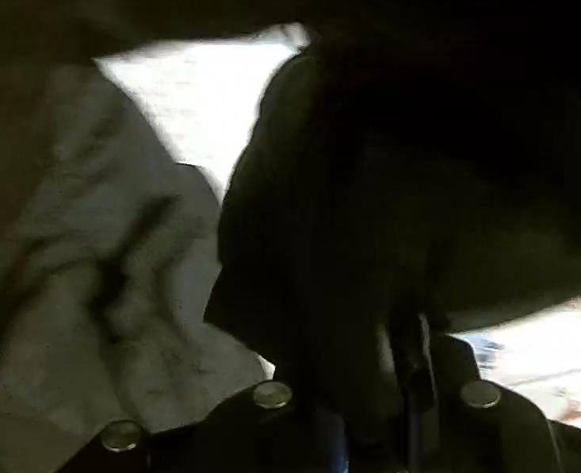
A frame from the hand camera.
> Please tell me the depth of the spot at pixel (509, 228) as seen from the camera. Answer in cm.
8.9 centimetres
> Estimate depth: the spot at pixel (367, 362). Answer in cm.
8.7 centimetres
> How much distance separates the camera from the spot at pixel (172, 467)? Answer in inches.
2.9 inches
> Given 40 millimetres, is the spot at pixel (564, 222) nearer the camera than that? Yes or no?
no
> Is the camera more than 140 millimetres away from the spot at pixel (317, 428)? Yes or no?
no
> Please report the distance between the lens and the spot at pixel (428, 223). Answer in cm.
9.3 centimetres
